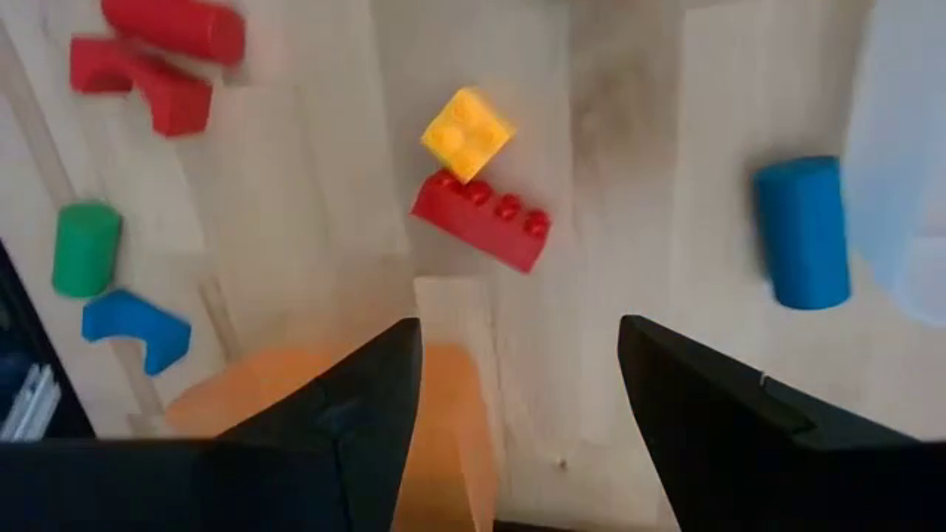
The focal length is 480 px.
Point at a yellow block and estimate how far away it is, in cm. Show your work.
Pixel: (467, 133)
Edge pixels: (440, 159), (492, 108)
Size in the image = √((492 − 440)² + (159 − 108)²) = 73 px
Physical size ≈ 3.4 cm
Distance from the camera = focal length × physical size / size in the image = 480 × 3.4 / 73 = 22.4 cm
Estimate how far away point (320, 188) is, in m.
0.276
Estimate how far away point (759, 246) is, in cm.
22.9
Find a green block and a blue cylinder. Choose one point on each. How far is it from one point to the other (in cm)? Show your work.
Green block: pixel (90, 220), depth ≈ 30.9 cm
Blue cylinder: pixel (800, 206), depth ≈ 19.5 cm
Difference in the image plane ≈ 38.2 cm
Depth difference = 30.9 − 19.5 = 11.4 cm
Distance = √(difference in the image plane² + depth difference²) = √(38.2² + 11.4²) = 39.9 cm
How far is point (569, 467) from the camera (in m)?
0.307
